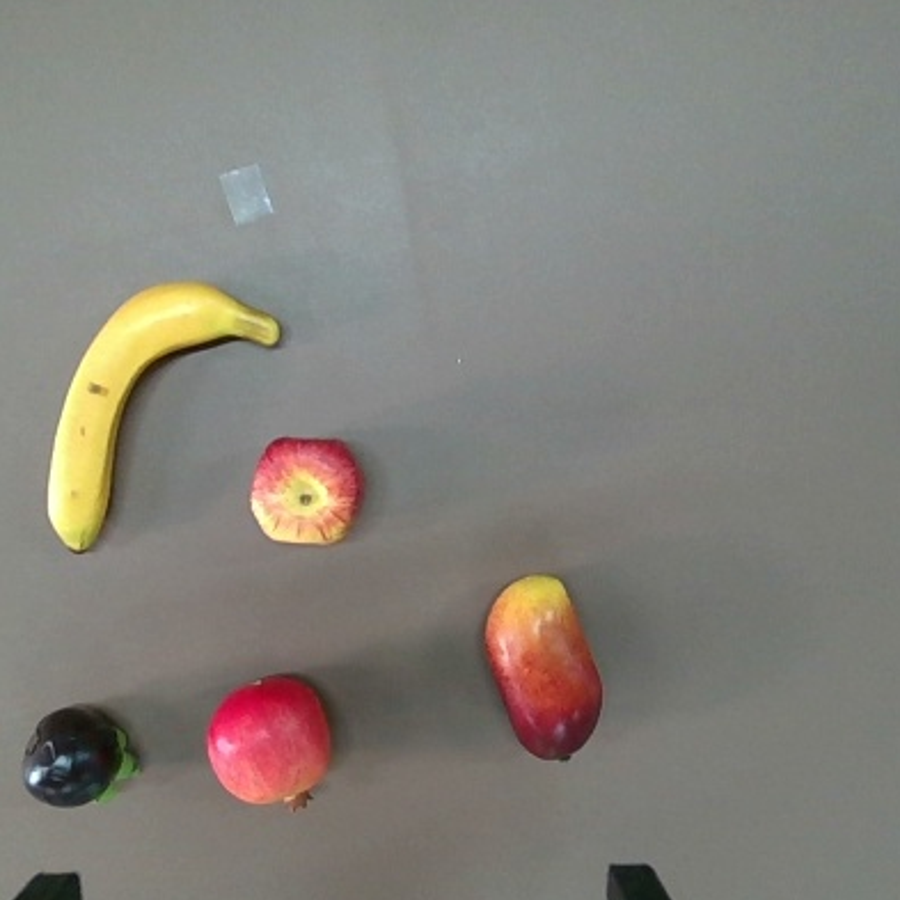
<question>If a reach ended at the apple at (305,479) instead of the banana, which way must the arm go to fix it, right or left?</question>
<answer>left</answer>
<question>Should someone push the banana rightward, as the camera sees it, to bring it within the gripper's reach?</question>
<answer>yes</answer>
<question>If the photo is rotated 90 degrees clockwise, which ends up farther right: the banana or the apple?</question>
<answer>the banana</answer>
<question>Is it false that the apple sits left of the photo's centre?</question>
<answer>no</answer>
